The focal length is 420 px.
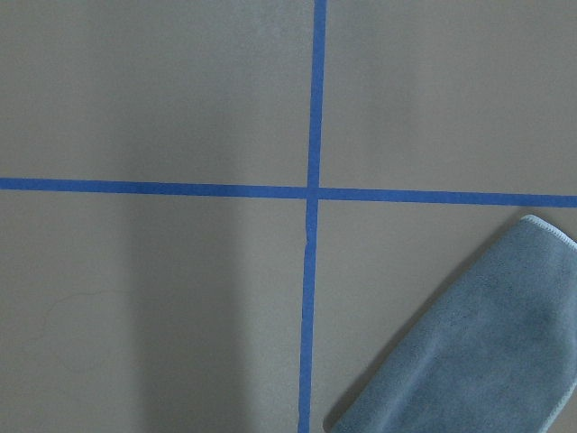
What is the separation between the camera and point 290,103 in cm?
34.9

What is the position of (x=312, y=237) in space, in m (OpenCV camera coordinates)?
(0.019, 0.019, 0.355)

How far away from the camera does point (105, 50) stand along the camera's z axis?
0.35 m

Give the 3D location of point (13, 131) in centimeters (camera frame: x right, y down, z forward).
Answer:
(-23.4, -7.1, 35.2)

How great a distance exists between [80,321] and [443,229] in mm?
321

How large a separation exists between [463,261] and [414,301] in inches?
2.16

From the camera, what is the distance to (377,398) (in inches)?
13.91

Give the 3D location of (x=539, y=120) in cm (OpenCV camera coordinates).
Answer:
(20.9, -7.9, 34.8)

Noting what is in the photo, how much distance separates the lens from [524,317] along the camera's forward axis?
0.35 m

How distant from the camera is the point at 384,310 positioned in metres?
0.36

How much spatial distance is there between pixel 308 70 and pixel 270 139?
0.07 metres

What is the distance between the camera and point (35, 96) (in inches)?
13.81

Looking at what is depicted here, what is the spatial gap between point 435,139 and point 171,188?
225 mm

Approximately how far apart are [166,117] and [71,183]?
0.10 metres

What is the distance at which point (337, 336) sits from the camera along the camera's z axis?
1.181 feet

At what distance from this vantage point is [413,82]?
1.139 ft

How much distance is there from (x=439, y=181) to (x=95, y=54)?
0.31 m

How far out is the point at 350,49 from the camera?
1.136ft
